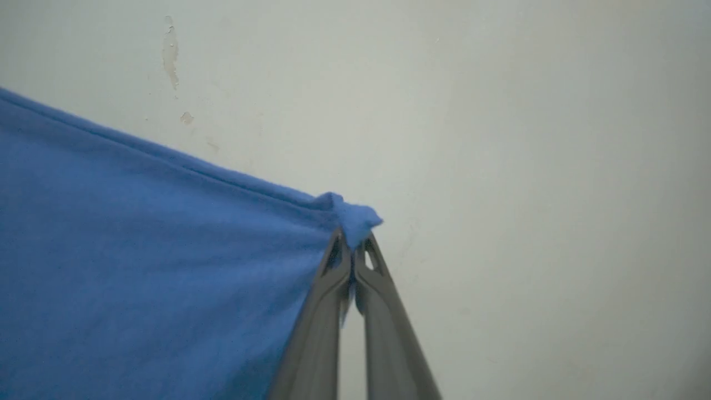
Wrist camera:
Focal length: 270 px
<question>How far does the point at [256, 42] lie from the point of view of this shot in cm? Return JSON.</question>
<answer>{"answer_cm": 35.8}</answer>
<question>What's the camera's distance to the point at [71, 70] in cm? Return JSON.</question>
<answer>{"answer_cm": 37.5}</answer>
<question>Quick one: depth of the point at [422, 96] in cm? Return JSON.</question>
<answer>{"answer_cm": 35.2}</answer>
